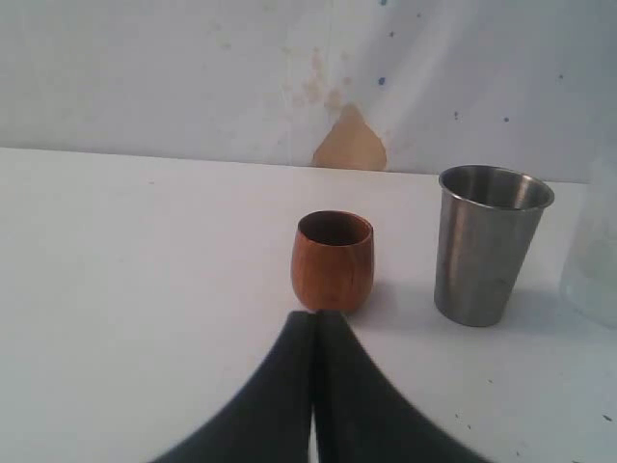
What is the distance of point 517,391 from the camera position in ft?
1.123

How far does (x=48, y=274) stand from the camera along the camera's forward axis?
450 millimetres

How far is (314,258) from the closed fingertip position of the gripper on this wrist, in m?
0.260

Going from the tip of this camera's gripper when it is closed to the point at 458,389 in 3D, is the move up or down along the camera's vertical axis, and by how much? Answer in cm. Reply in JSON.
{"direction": "down", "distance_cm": 9.6}

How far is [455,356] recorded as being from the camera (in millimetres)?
371

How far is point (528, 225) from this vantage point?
34.4 centimetres

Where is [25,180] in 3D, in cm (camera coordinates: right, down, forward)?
(-36.9, -3.9, 63.0)

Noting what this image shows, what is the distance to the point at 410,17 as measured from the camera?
612 mm

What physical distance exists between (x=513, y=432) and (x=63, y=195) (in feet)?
1.802

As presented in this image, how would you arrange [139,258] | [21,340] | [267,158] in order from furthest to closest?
1. [267,158]
2. [139,258]
3. [21,340]

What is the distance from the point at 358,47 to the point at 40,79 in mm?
454

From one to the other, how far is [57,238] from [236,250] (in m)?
0.190

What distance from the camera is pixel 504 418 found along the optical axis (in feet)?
1.052

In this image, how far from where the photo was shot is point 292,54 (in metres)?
0.644

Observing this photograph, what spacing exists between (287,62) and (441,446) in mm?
631

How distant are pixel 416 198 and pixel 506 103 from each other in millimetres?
181

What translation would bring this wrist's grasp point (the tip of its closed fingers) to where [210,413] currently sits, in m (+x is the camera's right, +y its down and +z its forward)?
(-0.066, 0.103, 0.199)

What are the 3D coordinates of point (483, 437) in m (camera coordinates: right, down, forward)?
(0.113, 0.145, 0.306)

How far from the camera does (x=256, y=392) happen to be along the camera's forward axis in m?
0.079

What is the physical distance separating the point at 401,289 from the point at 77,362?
0.278 meters

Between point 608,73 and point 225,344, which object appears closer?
point 225,344

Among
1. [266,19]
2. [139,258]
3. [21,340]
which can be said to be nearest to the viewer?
[21,340]

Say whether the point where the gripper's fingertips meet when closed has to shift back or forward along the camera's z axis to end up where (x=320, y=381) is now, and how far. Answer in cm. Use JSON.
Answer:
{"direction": "back", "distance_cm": 2.4}

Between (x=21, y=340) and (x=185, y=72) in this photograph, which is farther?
(x=185, y=72)

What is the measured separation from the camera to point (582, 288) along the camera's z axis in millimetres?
423

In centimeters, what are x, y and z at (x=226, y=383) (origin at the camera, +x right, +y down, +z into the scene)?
(-5.8, 12.3, 34.1)
